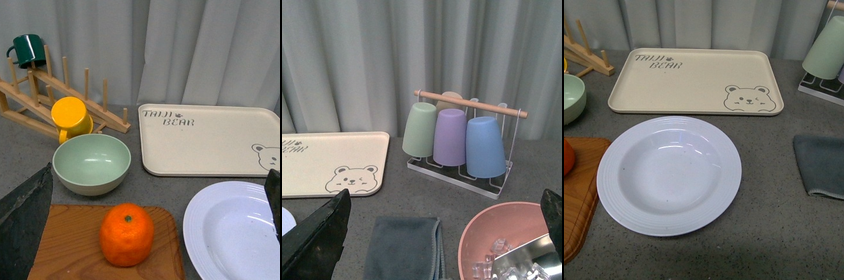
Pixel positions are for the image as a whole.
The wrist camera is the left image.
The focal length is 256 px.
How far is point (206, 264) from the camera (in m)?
0.33
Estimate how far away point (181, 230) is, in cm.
40.0
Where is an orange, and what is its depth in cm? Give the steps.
Position in the image: (126, 234)
Endpoints: (126, 202), (126, 266)
Size in the image = 266 − 202 = 64 px
True size ≈ 7.8 cm
Distance from the camera = focal length × true size ÷ size in the image = 256 × 7.8 ÷ 64 = 31.2 cm
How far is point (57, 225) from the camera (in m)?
0.38
